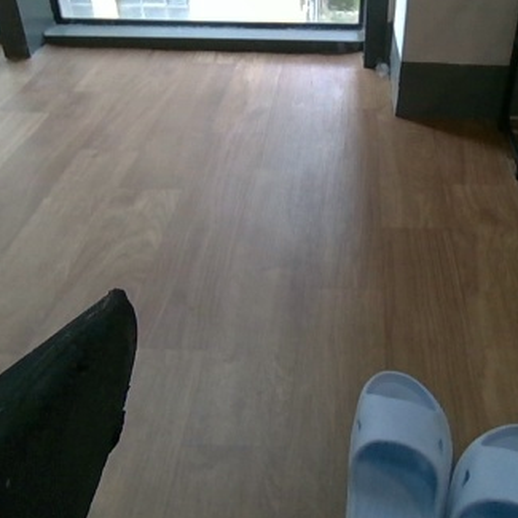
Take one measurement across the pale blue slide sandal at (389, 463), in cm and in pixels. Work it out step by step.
Real size ~ 9.3 cm
Endpoints: (349, 460), (450, 468)
Apparent size = sqrt((450 - 349)**2 + (468 - 460)**2) = 101 px
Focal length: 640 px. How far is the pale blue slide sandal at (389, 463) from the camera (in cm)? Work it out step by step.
Distance from the camera = focal length * real size / apparent size = 640 * 9.3 / 101 = 58.9 cm
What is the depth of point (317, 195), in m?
0.990
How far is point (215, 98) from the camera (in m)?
1.272
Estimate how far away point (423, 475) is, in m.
0.564
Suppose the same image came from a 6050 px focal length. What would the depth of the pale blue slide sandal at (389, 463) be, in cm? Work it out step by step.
Distance from the camera = focal length * real size / apparent size = 6050 * 9.3 / 101 = 557.1 cm
